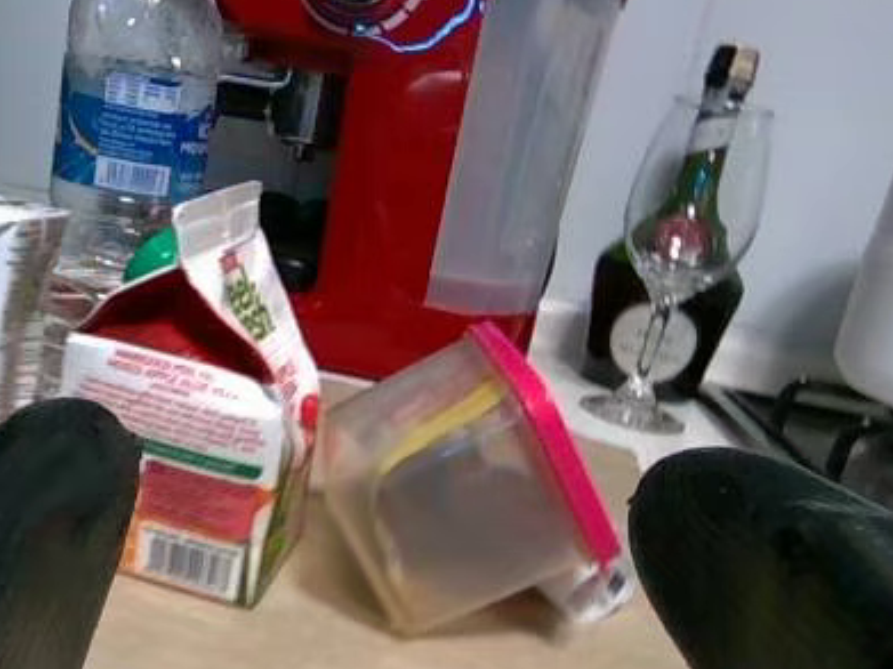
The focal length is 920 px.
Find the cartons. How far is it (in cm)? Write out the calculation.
Position in the image: (186, 423)
Endpoints: (154, 269), (260, 599)
Size in pixels = √((260 − 154)² + (599 − 269)²) = 347 px
Physical size ≈ 9.6 cm
Depth = focal length × physical size ÷ size in pixels = 920 × 9.6 ÷ 347 = 25.5 cm
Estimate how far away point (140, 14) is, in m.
0.331
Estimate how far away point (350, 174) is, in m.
0.510
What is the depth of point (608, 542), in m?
0.243
